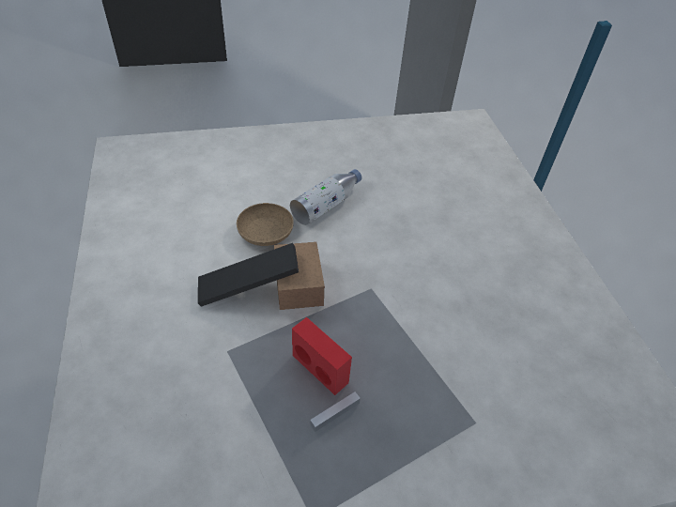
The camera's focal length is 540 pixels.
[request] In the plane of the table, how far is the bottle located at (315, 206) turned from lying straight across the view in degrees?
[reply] 46
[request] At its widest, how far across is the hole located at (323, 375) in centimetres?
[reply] 3.7
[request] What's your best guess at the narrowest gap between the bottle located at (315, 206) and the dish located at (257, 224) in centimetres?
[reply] 1.0
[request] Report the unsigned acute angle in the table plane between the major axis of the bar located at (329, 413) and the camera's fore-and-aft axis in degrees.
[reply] 52
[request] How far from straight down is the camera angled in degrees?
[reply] 43
